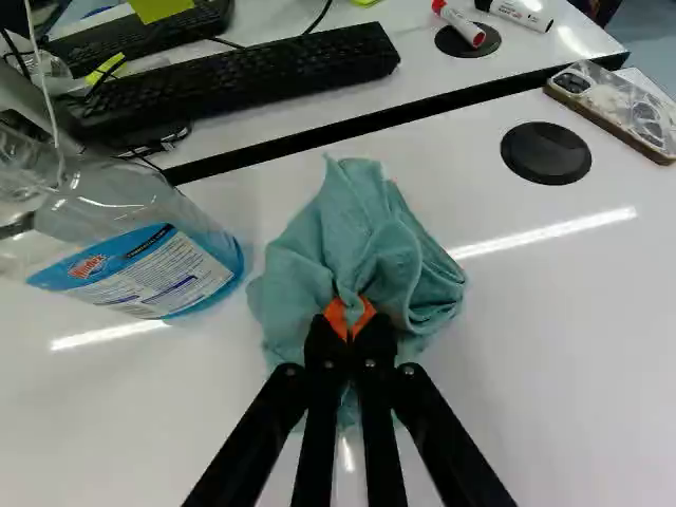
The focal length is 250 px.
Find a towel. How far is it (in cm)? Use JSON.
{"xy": [355, 227], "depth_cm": 15.8}
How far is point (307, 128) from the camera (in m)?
0.32
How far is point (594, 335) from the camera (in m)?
0.20
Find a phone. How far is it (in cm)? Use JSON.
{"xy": [618, 112], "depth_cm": 26.9}
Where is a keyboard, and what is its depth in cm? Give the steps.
Location: (233, 86)
Edges: (72, 124), (390, 42)
Span in pixels = √((390 − 72)² + (124 − 42)²) = 328 px
True span ≈ 44.0 cm
Depth = focal length × true span ÷ span in pixels = 250 × 44.0 ÷ 328 = 33.5 cm
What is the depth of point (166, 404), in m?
0.21
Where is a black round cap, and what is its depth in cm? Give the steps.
Location: (544, 153)
Edges: (501, 153), (590, 153)
Span in pixels = 590 − 501 = 89 px
True span ≈ 9.1 cm
Depth = focal length × true span ÷ span in pixels = 250 × 9.1 ÷ 89 = 25.6 cm
